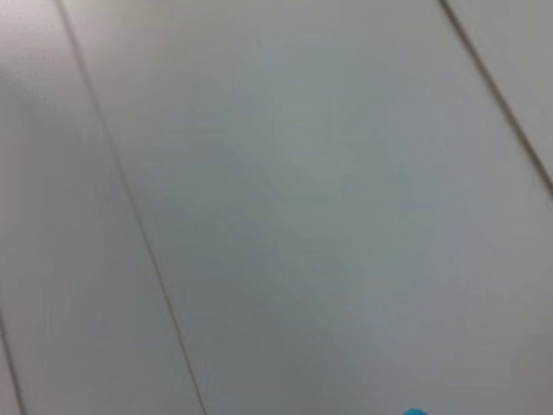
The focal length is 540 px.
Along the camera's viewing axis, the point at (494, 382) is 383mm out.
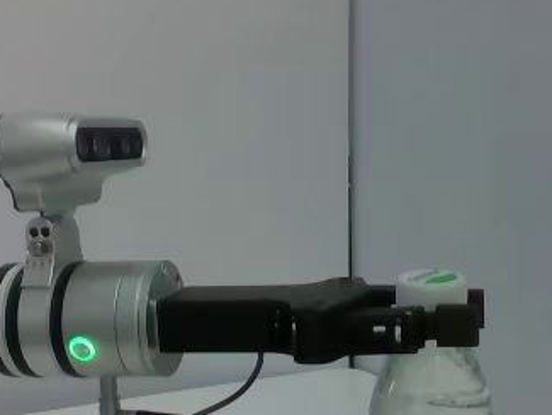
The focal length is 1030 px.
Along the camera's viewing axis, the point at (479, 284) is 843mm out.
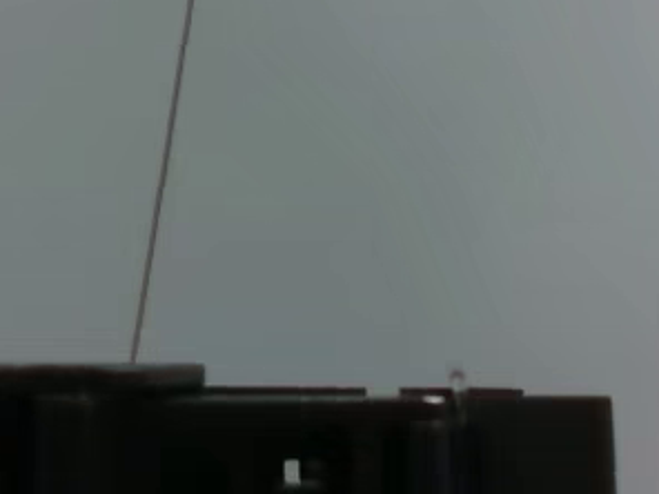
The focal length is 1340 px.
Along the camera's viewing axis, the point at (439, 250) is 551mm out.
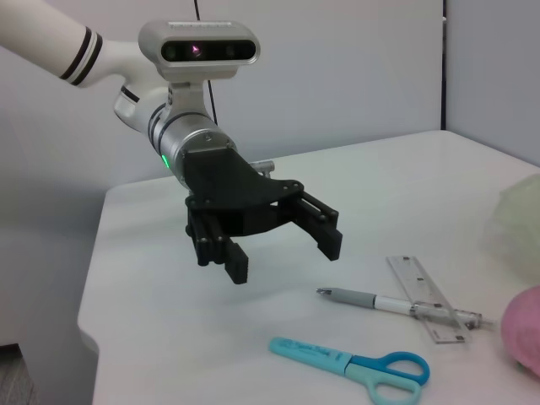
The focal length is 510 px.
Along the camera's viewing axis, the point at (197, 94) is 436mm out.
